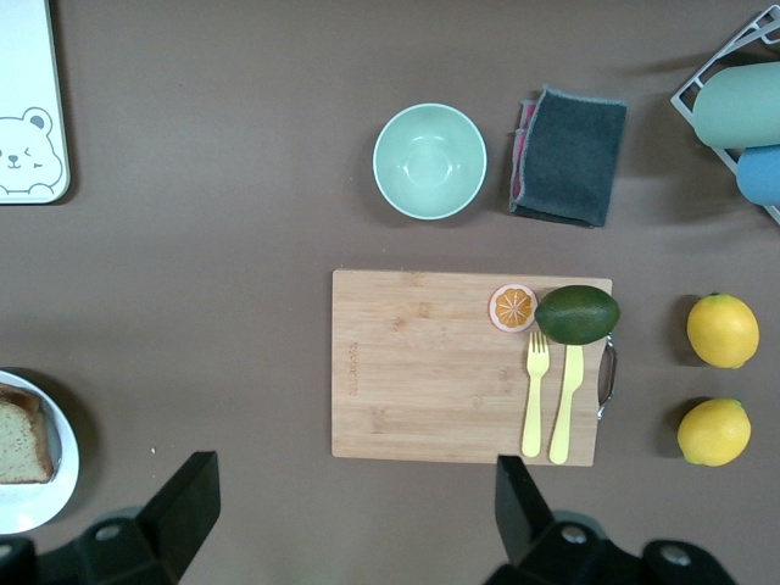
Is the slice at x=513, y=304 still farther away than 20 centimetres along the line the tool tip is pointing?

Yes

For the next grasp on the cutting board at x=429, y=384, shift left or shift right?

Right

I'd like the distance from the camera to the cutting board at x=429, y=384.

About 57.4 centimetres

Tell me the sideways offset of the slice at x=513, y=304 relative to the end effector.

15.5 centimetres right

